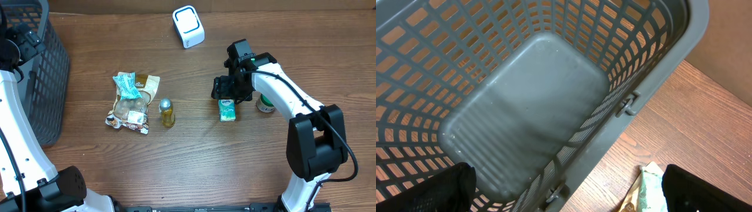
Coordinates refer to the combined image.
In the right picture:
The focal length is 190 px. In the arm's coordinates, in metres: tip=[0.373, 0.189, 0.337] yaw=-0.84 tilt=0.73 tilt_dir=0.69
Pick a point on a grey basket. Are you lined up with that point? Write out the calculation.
Grey basket: pixel (529, 112)
Where the gripper would land if lowered vertically: (561, 169)
Gap right in the picture ≈ -0.070 m
Gap up in the picture ≈ 0.109 m
Picture right, in the arm's axes = (cos(yaw), sin(yaw)) = (cos(-0.84), sin(-0.84)) = (0.667, -0.745)
Picture up, in the arm's axes = (-sin(yaw), cos(yaw)) = (0.745, 0.667)
Move = gap right · picture right + gap up · picture up = -0.070 · (0.667, -0.745) + 0.109 · (0.745, 0.667) = (0.035, 0.125) m
Goal = tip + move = (0.373, 0.189) + (0.035, 0.125) = (0.408, 0.314) m
Length of the move = √(0.035² + 0.125²) = 0.130 m
Lined up (within 0.02 m)? 0.130 ≥ 0.02, so no
